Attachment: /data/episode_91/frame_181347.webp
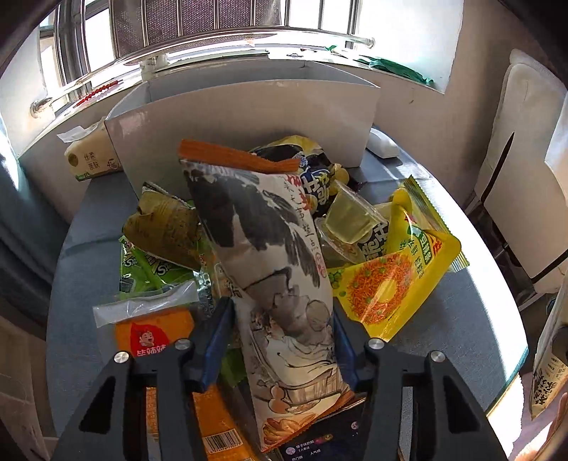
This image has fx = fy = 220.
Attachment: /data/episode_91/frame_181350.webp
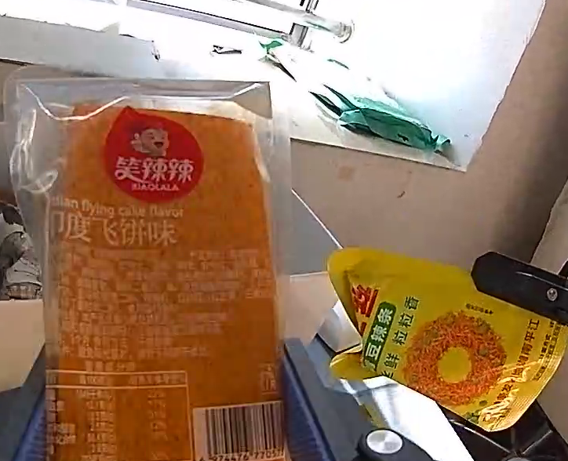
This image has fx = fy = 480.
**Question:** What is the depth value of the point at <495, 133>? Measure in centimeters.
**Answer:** 76.4 centimetres

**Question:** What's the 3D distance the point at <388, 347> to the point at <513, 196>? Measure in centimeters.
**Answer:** 83.8 centimetres

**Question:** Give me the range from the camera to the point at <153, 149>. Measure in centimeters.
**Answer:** 11.4 centimetres

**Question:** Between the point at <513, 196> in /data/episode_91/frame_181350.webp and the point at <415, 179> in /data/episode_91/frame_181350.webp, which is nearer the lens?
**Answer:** the point at <415, 179> in /data/episode_91/frame_181350.webp

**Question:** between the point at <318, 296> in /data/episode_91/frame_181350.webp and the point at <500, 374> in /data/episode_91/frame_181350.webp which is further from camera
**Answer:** the point at <318, 296> in /data/episode_91/frame_181350.webp

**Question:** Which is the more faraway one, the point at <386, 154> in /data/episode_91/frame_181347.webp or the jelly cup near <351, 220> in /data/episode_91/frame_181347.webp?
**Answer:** the point at <386, 154> in /data/episode_91/frame_181347.webp

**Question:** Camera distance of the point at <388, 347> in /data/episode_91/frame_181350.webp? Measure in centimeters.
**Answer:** 21.4 centimetres

